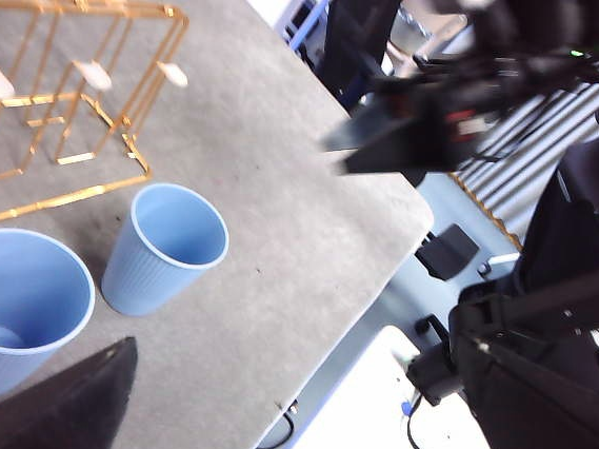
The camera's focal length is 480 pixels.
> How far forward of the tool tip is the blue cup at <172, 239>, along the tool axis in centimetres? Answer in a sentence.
The approach-axis offset between the TCP and the blue cup at <172, 239> is 30.8 cm.
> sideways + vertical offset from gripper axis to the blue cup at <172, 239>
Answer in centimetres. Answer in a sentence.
It's 11.8 cm to the left and 7.3 cm down in the gripper's frame.
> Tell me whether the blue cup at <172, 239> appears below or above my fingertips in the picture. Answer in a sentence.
The blue cup at <172, 239> appears above the fingertips in the picture.
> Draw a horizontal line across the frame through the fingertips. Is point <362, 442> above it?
No.
